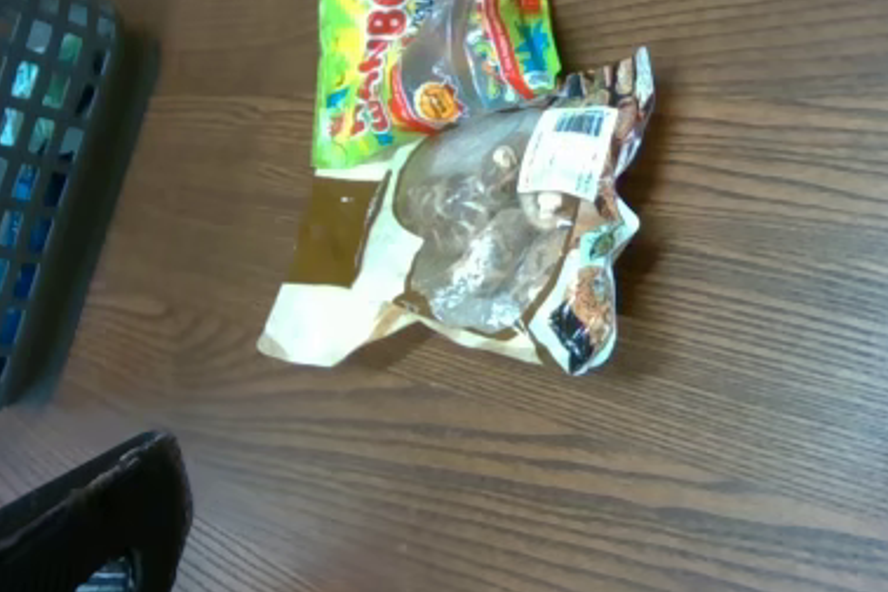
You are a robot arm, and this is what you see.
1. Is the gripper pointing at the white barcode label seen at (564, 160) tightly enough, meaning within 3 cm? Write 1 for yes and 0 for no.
0
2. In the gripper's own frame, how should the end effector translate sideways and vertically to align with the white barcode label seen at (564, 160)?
right 0.5 cm, down 6.1 cm
